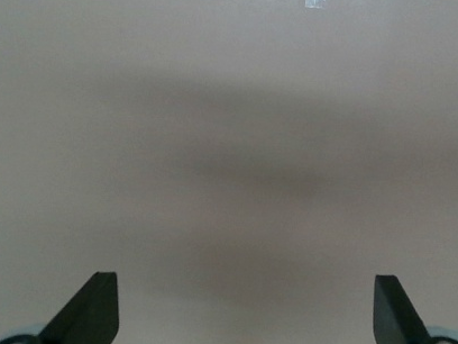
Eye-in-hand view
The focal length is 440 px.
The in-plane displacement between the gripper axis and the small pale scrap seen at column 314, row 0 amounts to 5.7 centimetres right and 17.1 centimetres up.
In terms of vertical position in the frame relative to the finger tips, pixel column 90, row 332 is further down.
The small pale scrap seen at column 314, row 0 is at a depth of 51.8 centimetres.
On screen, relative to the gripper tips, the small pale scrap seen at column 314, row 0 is higher.
